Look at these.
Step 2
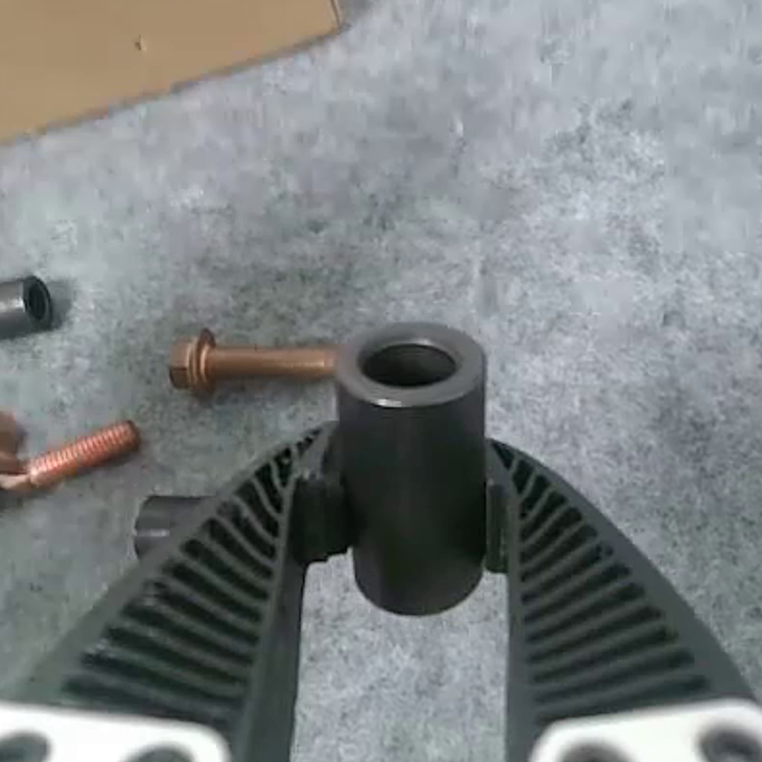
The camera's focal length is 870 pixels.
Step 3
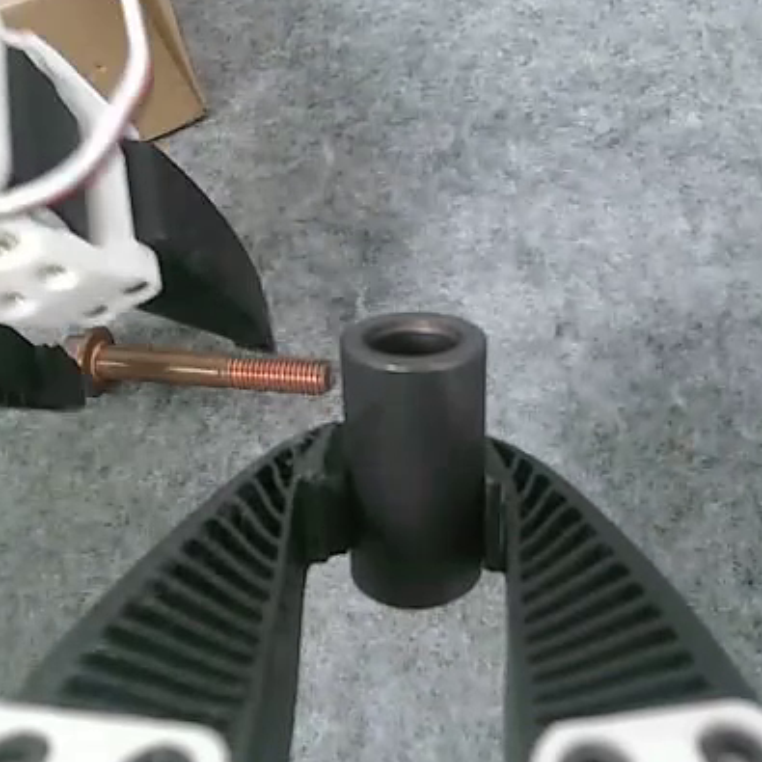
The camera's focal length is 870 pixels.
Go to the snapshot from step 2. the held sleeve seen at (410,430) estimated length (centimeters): 4.2
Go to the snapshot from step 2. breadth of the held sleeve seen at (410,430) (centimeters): 1.9
